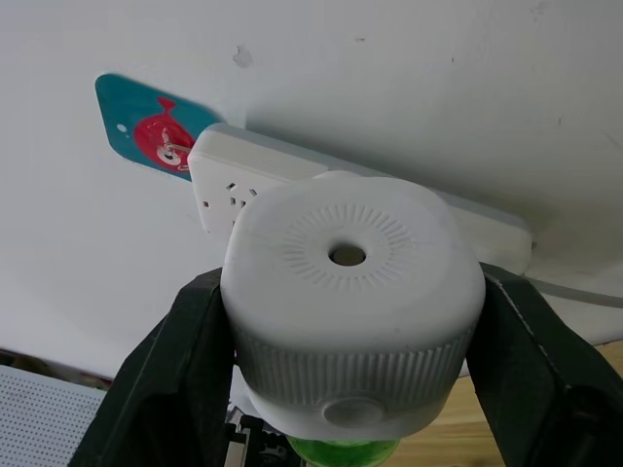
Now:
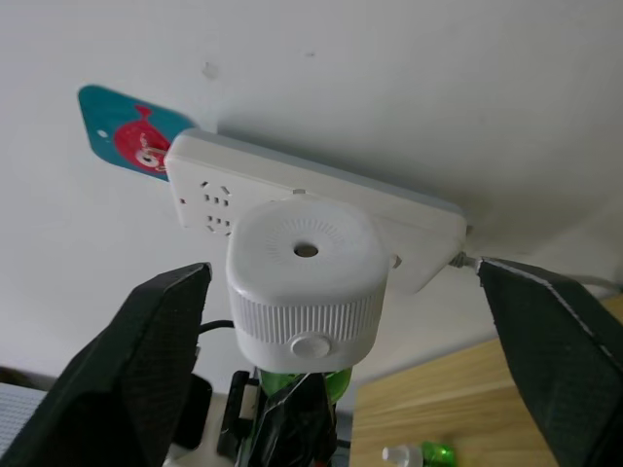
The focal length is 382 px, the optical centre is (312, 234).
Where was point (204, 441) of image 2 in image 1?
out of view
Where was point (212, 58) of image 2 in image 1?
[245, 44]
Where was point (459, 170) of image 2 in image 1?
[524, 179]
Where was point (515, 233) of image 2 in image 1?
[580, 250]
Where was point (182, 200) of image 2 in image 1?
[205, 203]
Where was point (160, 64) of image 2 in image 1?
[185, 50]
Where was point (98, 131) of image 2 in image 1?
[117, 125]
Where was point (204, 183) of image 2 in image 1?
[231, 185]
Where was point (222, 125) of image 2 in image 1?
[252, 120]
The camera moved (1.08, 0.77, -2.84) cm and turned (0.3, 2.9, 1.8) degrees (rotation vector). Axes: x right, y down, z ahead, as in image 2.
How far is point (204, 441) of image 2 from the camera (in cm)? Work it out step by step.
Same point in image 1: out of view, so can't triangulate
Depth ≈ 19.7 cm
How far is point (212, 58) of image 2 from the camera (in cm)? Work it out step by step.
Same point in image 1: (245, 44)
Lens distortion: small
With the camera's turn undone = (245, 44) rotated by (-0.3, -2.9, -1.8) degrees = (219, 47)
Parallax in y = 47 − 58 = -11 px
Pixels from centre = 47 − 234 = -187 px
Depth = (focal length × move down − pixels from centre × move ahead) / parallax = (382 × 0.77 − (-187) × (-2.84)) / (-11) = (294.14 − 531.08) / (-11) = -236.94 / (-11) = 21.5 cm
